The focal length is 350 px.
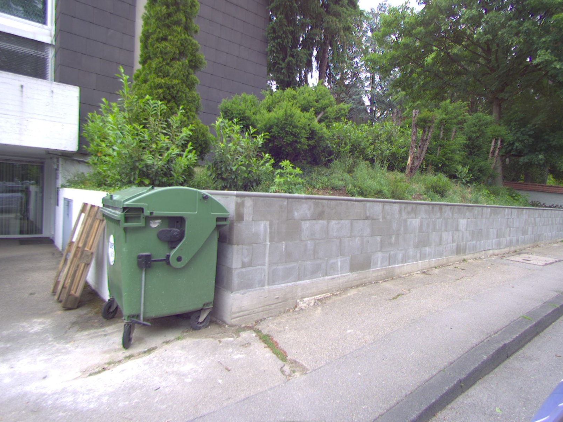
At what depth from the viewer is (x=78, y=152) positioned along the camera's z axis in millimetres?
8000

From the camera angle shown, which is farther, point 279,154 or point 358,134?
point 358,134

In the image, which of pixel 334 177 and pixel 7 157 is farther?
pixel 7 157

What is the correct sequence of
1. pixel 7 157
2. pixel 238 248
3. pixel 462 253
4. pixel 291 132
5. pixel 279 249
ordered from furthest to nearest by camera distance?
1. pixel 7 157
2. pixel 462 253
3. pixel 291 132
4. pixel 279 249
5. pixel 238 248

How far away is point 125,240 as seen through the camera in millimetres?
3173

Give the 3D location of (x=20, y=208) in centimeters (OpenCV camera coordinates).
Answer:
(-689, -8, 946)

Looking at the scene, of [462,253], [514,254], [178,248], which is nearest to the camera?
[178,248]

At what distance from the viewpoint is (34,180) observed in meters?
9.55

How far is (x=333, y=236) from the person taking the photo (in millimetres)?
4764

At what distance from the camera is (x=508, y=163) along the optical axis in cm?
2179

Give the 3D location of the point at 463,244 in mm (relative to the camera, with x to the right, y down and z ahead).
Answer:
(3894, 691, 7361)

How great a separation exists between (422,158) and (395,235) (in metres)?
6.04

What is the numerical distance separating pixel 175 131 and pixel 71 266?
2248 millimetres

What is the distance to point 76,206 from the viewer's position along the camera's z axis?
788cm

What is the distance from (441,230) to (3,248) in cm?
908

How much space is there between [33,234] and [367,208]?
9.07m

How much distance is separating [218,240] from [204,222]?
34 cm

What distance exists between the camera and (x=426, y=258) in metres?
6.41

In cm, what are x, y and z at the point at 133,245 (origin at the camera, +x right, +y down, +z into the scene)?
(-133, 30, 321)

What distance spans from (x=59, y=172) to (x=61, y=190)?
0.46 meters

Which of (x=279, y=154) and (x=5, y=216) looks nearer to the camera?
(x=279, y=154)

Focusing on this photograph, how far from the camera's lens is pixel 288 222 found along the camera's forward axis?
4.27 metres

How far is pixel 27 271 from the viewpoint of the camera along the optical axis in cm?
584
